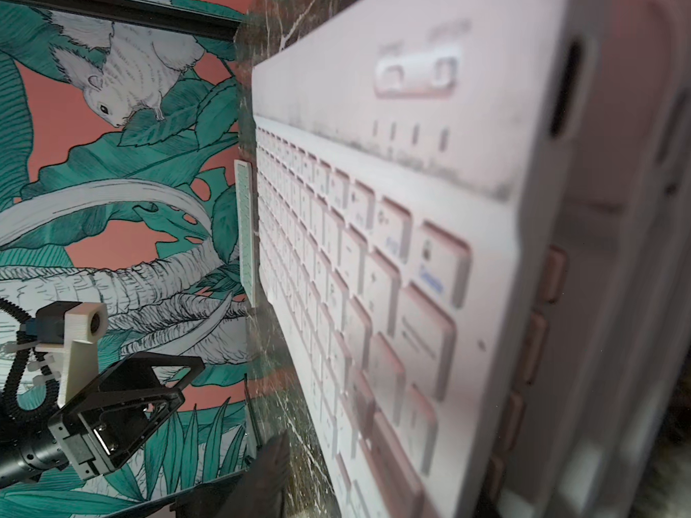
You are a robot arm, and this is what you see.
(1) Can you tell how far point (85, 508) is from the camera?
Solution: That's 0.797m.
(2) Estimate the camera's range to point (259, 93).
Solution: Estimated at 0.226m.
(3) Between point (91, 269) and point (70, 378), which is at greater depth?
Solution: The more distant is point (91, 269).
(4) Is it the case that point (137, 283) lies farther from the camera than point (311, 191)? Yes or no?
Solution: Yes.
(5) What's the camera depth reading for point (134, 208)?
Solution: That's 0.687m.
